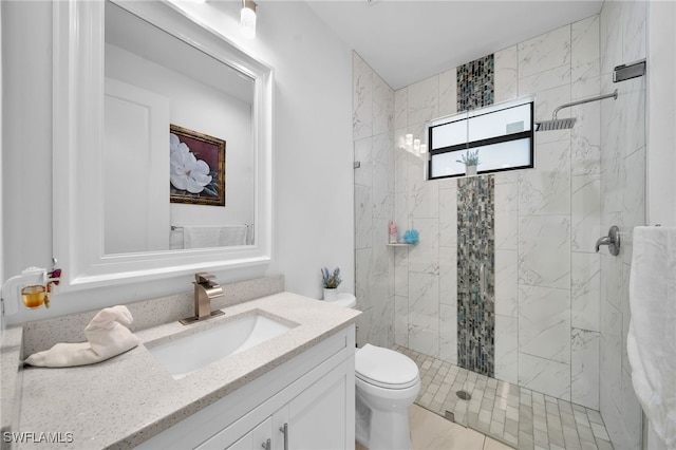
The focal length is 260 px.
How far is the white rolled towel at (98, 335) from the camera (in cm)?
71.4
